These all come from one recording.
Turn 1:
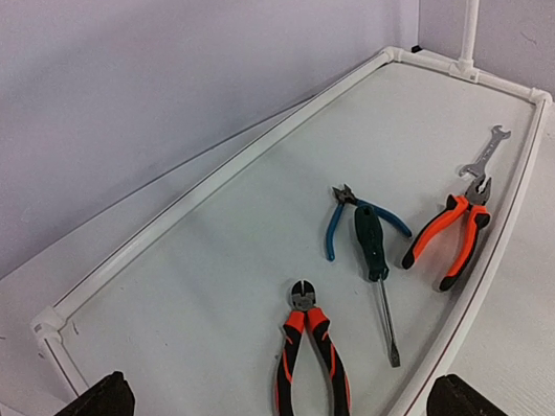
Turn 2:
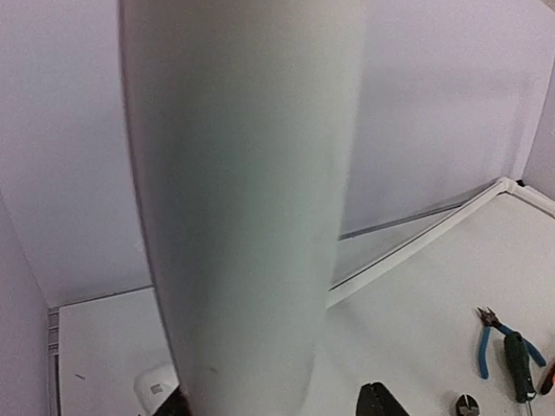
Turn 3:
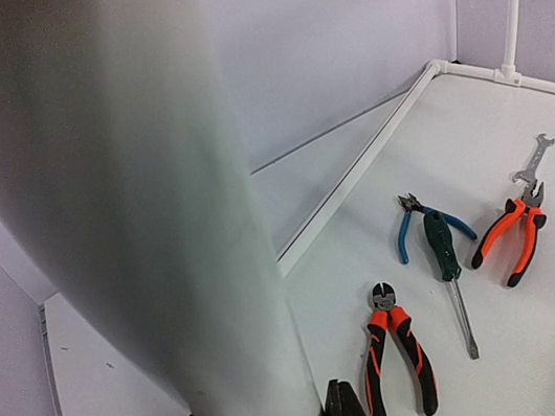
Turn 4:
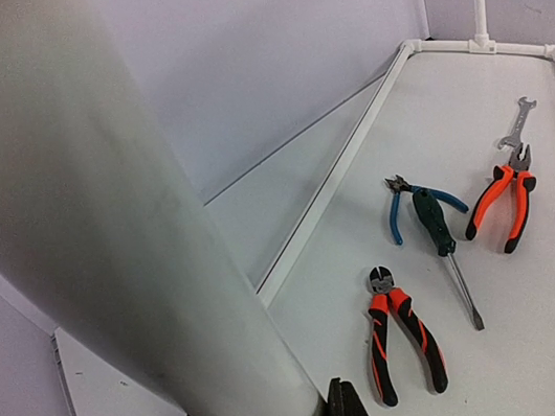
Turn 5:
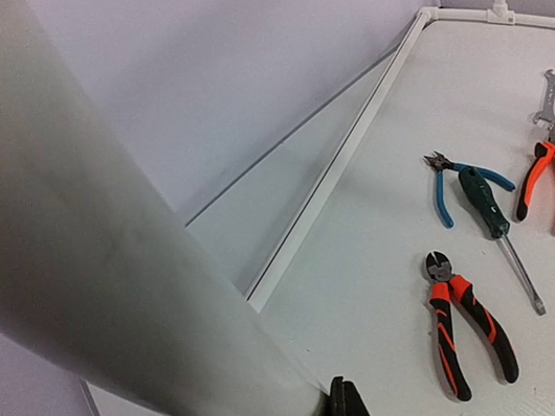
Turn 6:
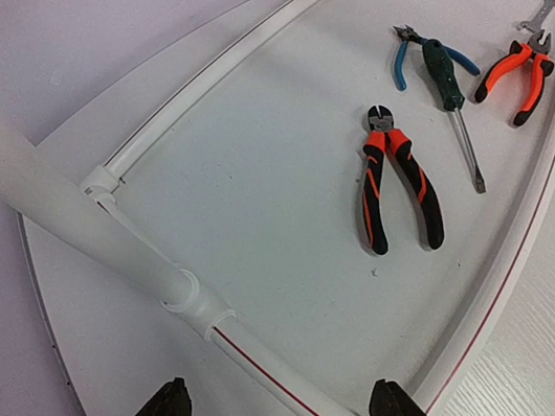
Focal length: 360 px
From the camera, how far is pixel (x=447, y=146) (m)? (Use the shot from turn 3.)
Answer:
~0.562 m
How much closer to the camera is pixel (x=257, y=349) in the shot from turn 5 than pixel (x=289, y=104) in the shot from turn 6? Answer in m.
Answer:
0.321 m
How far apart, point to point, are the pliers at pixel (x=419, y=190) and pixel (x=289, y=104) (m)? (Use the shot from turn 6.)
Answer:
~0.175 m
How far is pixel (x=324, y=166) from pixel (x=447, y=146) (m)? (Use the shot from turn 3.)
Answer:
~0.219 m
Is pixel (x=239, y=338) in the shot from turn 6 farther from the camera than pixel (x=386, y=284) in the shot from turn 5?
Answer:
no
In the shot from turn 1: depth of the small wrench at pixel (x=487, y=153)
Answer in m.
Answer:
~0.502 m
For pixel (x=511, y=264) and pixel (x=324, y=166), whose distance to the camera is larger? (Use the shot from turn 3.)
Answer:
pixel (x=324, y=166)
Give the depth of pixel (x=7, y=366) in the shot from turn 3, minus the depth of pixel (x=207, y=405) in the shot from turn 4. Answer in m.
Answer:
0.256 m
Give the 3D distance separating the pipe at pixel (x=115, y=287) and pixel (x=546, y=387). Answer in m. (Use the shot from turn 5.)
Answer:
~0.352 m
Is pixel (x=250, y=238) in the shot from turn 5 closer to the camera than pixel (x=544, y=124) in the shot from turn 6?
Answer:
no
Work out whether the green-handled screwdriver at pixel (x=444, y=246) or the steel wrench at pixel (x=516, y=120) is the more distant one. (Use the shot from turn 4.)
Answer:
the steel wrench
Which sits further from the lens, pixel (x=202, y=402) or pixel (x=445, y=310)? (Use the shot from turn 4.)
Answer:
pixel (x=445, y=310)
